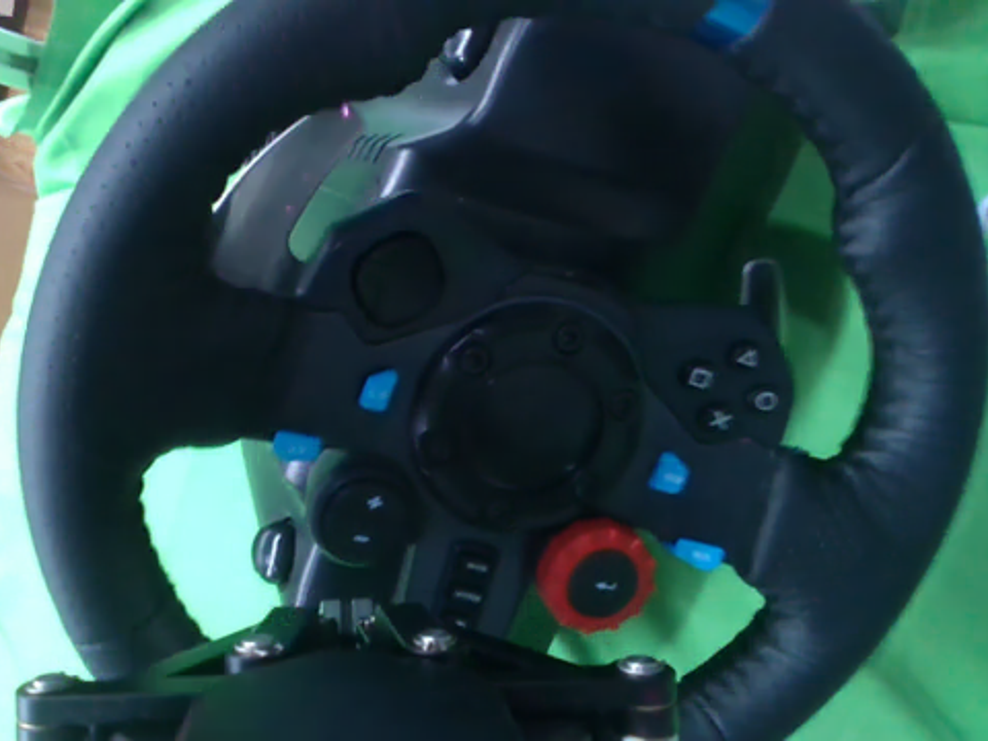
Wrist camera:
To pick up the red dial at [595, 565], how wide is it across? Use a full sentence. The width across the red dial at [595, 565] works out to 3.4 centimetres.
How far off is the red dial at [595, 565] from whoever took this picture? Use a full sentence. The red dial at [595, 565] is at a depth of 27.6 centimetres.
